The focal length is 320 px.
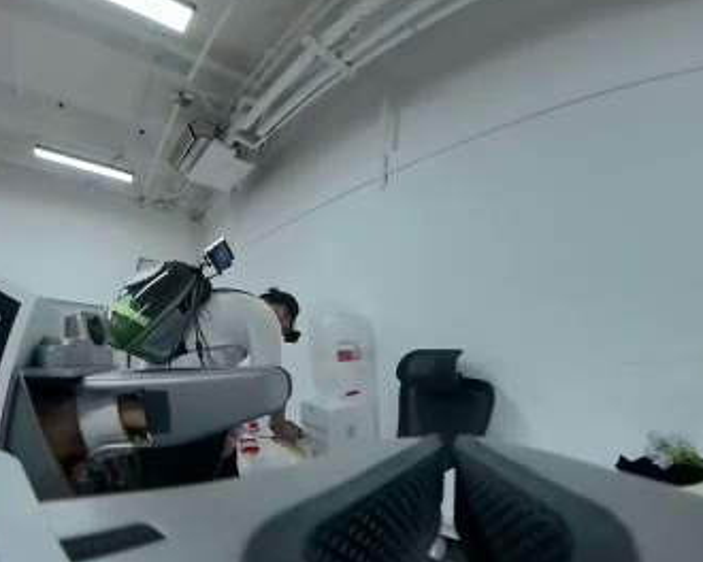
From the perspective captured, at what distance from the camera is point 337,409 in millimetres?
1536

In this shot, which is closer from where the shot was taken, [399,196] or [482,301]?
[482,301]

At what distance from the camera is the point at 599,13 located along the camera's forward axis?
911 mm

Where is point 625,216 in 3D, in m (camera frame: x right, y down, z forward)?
(0.918, -0.230, 0.813)

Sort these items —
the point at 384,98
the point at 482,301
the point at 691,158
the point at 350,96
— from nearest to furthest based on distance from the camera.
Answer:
1. the point at 691,158
2. the point at 482,301
3. the point at 384,98
4. the point at 350,96

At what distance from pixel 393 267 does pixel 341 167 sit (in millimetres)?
973

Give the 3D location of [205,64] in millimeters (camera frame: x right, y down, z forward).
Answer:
(-1312, -1739, 2410)

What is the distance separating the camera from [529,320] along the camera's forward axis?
1.065 meters

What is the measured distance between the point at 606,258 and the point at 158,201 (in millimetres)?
5560

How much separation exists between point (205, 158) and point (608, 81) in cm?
340.6

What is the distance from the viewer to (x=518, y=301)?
110.9cm

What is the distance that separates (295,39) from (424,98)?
108.6 centimetres

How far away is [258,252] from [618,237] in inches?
114.72

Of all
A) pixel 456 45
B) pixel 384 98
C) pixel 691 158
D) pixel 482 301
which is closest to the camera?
pixel 691 158

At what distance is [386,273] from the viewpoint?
1.719m

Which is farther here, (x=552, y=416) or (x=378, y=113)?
(x=378, y=113)

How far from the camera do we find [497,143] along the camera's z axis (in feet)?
4.191

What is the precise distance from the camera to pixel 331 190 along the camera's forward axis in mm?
2299

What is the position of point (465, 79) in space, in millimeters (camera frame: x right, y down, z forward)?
(563, -1119, 1496)

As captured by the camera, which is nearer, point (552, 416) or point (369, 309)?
point (552, 416)

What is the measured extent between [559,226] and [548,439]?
813 mm

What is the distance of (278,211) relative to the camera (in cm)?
293.3

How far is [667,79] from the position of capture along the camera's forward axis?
2.241 feet
